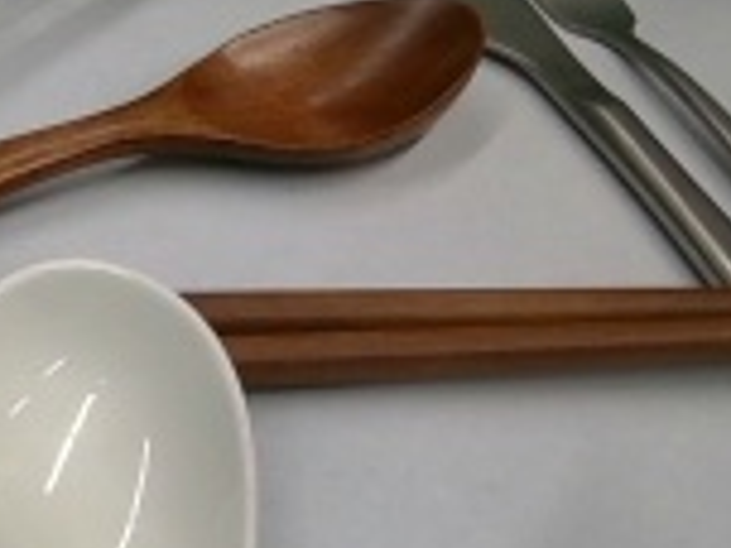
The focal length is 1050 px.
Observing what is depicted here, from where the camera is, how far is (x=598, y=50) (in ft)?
0.845

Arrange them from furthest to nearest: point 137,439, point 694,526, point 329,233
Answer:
point 329,233, point 694,526, point 137,439

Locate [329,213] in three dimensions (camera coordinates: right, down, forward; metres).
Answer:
(-0.007, -0.011, 0.201)

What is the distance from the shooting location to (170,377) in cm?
14.7

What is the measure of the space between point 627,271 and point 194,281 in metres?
0.082

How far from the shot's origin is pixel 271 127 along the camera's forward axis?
200 mm

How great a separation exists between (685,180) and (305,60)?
0.265 ft

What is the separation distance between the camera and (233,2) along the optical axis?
24.7 cm

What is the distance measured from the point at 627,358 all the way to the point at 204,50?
0.115m

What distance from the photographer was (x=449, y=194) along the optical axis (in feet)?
0.691

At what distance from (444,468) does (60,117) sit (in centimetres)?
10.5

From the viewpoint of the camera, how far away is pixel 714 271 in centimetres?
20.1

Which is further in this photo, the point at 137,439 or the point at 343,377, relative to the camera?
the point at 343,377

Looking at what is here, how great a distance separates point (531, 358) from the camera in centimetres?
17.2

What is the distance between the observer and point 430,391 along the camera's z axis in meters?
0.173

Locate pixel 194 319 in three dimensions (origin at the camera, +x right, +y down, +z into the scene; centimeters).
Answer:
(-2.5, 0.7, 15.0)

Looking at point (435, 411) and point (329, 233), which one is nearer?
point (435, 411)
